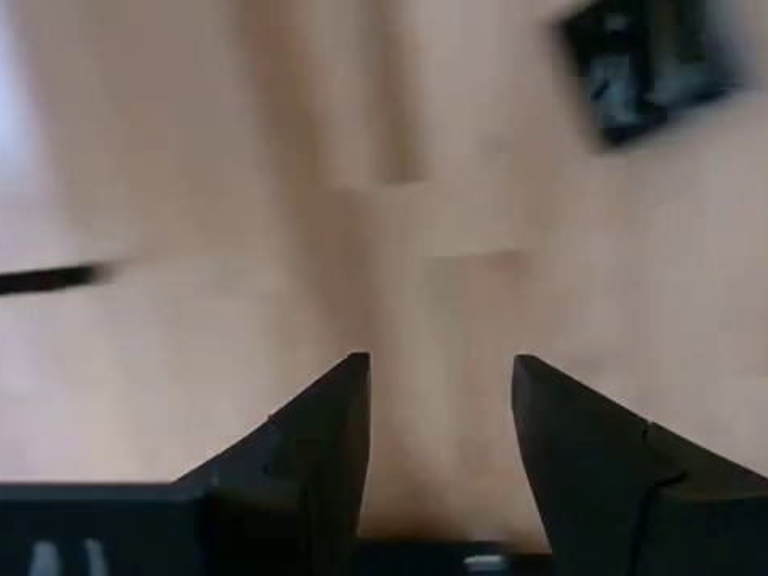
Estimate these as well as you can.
<question>What horizontal-and-vertical displacement aligns the gripper with the black square mini plate at x=642, y=45 (cm)? Digits only. Count right and down as positive.</question>
<answer>(+8.9, -7.9)</answer>
<question>How much further along its pointing direction must the tool tip go to reach the level of the black square mini plate at x=642, y=45 (cm)? Digits only.</question>
<answer>14.0</answer>
